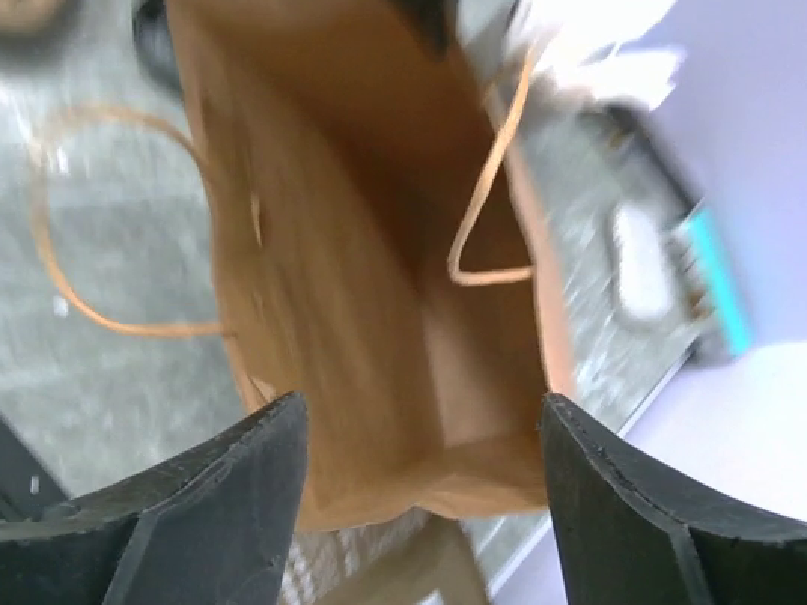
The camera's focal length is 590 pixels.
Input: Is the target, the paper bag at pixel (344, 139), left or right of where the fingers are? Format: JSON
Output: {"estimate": "left"}
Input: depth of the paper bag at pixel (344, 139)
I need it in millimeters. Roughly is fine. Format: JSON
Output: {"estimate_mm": 428}
